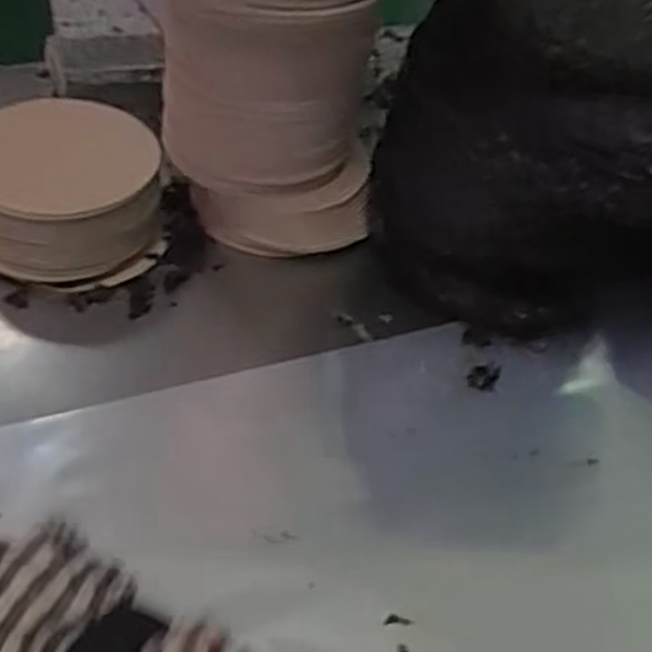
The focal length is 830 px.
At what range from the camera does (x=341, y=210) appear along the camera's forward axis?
70.5cm

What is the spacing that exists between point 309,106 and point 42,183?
266 mm

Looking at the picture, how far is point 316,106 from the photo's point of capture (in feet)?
2.094

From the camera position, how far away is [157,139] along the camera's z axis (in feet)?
2.338

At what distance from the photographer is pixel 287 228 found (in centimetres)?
69.8

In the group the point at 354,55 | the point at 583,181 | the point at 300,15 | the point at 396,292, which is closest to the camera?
the point at 583,181

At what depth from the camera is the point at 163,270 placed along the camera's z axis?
2.272 feet

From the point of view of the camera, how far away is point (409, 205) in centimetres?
63.3

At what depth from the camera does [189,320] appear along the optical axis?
2.201 ft

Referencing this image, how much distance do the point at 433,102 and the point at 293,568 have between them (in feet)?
1.133

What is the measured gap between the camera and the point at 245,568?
51.4 cm

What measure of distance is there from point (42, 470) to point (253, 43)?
318mm

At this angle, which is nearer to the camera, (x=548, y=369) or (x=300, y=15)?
(x=300, y=15)

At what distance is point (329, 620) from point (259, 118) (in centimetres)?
36.1

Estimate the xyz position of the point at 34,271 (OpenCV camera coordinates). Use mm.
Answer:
(-228, -42, 653)

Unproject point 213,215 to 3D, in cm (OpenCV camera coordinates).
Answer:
(-9.4, -9.3, 70.6)

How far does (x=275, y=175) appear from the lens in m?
0.664

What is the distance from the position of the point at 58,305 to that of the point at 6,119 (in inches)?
7.37

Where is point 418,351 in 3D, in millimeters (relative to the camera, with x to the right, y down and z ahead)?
(72, 20, 650)

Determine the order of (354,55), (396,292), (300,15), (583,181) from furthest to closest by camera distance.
(396,292), (354,55), (300,15), (583,181)

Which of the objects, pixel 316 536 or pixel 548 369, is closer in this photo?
pixel 316 536

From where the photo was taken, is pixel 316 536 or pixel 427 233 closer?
pixel 316 536

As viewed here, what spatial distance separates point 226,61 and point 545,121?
0.224 metres
